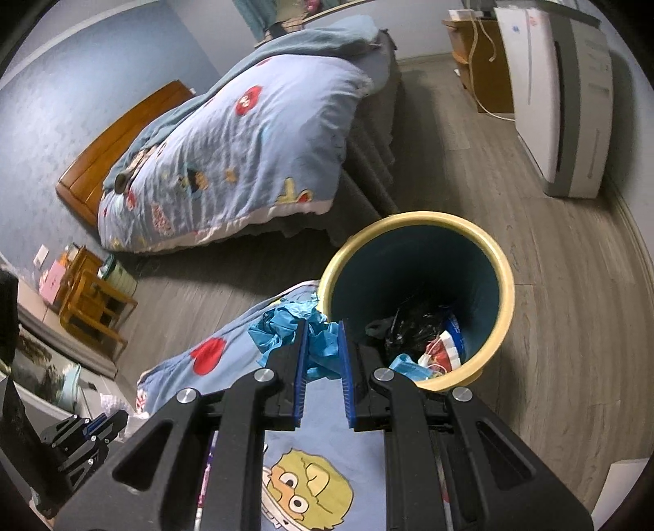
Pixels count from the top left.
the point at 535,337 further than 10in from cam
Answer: Yes
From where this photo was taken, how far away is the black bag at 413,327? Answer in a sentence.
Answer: The range from the camera to the black bag at 413,327 is 17.1in.
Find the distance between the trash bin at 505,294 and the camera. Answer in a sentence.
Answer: The distance between the lens and the trash bin at 505,294 is 9.2in.
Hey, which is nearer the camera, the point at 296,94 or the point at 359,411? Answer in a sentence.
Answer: Of the point at 359,411 and the point at 296,94, the one nearer the lens is the point at 359,411.
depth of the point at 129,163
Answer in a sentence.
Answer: The range from the camera to the point at 129,163 is 45.8in.
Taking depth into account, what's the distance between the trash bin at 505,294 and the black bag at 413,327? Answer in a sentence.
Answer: The real-world distance between the trash bin at 505,294 and the black bag at 413,327 is approximately 8.7in.
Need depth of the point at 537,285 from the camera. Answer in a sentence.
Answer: The depth of the point at 537,285 is 16.9in.
